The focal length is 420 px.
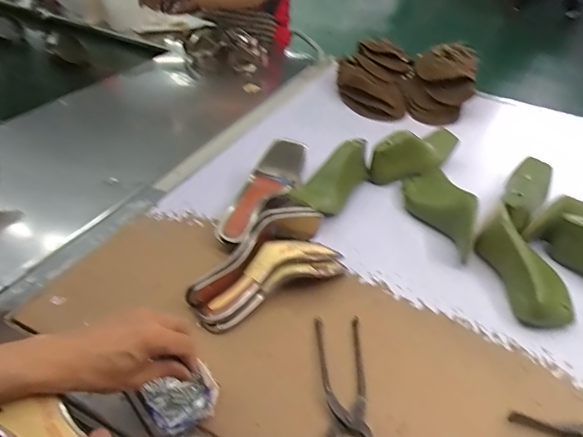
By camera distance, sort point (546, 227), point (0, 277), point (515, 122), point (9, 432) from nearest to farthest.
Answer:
point (9, 432) < point (0, 277) < point (546, 227) < point (515, 122)

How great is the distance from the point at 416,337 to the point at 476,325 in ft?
0.308

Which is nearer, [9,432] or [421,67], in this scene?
[9,432]

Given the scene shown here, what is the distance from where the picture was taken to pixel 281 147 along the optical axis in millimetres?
703

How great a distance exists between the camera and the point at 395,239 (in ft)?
2.218

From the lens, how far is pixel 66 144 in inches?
38.87

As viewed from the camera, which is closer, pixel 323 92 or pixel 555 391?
pixel 555 391

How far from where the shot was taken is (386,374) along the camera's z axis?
501 millimetres

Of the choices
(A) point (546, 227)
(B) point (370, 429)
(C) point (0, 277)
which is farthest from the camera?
(A) point (546, 227)

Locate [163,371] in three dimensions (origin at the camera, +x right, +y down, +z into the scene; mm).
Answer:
(-125, 149, 410)

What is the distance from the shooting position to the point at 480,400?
19.14 inches

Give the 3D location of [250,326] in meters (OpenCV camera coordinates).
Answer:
(-0.052, 0.140, 0.541)

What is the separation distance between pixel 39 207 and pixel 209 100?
1.910 feet

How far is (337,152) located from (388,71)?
1.426 feet

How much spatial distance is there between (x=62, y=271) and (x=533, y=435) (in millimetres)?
620

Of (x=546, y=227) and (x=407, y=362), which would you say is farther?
(x=546, y=227)

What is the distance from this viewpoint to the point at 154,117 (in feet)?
3.922

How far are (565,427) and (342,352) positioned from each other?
25.6 cm

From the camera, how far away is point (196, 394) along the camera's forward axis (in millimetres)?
463

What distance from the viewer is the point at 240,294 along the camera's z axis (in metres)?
0.556

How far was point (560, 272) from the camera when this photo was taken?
27.26 inches

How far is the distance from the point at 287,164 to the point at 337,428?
0.416 m

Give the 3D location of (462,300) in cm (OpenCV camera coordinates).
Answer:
(24.7, 11.8, 59.8)
